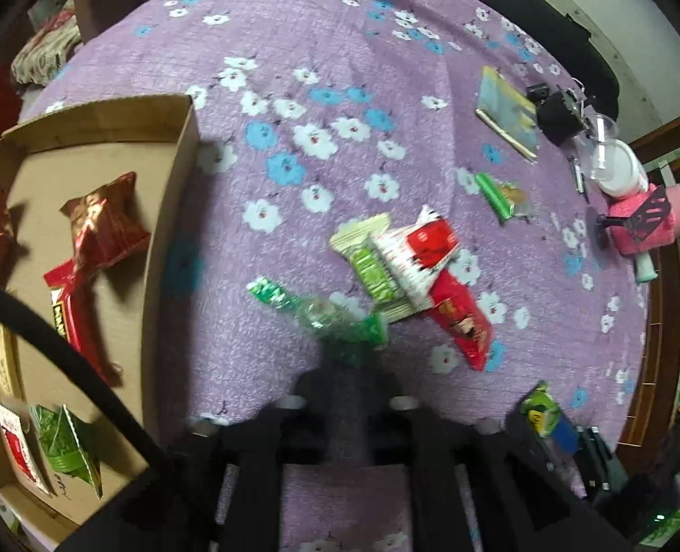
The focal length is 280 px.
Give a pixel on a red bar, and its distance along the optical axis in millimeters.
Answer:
(461,322), 141 millimeters

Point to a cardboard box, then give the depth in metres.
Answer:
(171, 200), 0.108 metres

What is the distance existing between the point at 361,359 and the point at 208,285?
8.8 cm

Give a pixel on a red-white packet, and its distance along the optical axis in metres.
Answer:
[414,253], 0.121 metres

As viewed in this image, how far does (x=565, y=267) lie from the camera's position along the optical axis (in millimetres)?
195

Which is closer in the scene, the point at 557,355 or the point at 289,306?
the point at 289,306

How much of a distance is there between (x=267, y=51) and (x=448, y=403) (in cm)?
28.4

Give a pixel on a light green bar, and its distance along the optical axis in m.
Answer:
(373, 267), 0.127 m

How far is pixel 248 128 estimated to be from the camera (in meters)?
0.142

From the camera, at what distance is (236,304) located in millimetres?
130

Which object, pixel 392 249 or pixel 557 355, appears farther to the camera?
pixel 557 355

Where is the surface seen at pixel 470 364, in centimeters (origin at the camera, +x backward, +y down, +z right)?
(-15.4, 5.5, 8.2)

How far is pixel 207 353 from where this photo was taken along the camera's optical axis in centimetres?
12.3

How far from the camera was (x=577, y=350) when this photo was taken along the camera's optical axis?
18.7 cm

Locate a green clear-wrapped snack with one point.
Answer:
(319,314)

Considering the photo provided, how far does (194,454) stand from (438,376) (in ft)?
0.444

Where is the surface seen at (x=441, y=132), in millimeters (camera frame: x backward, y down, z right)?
(-178, -108, 76)

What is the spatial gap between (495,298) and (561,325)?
0.096 meters

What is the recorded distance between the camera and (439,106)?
7.28 inches

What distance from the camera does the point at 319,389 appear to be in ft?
0.333

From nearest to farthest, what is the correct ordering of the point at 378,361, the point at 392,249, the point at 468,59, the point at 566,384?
the point at 392,249, the point at 378,361, the point at 566,384, the point at 468,59

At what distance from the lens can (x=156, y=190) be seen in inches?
4.97
